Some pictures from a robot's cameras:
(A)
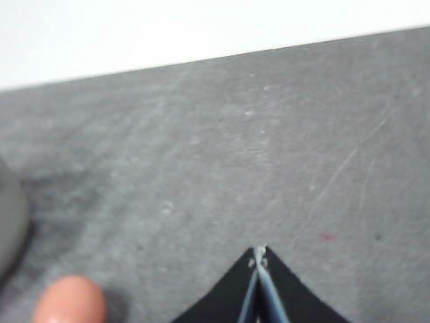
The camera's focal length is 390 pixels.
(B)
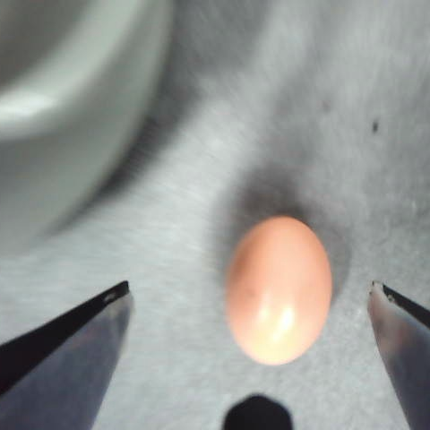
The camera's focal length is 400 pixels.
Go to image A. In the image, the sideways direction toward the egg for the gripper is left.
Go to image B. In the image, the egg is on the right.
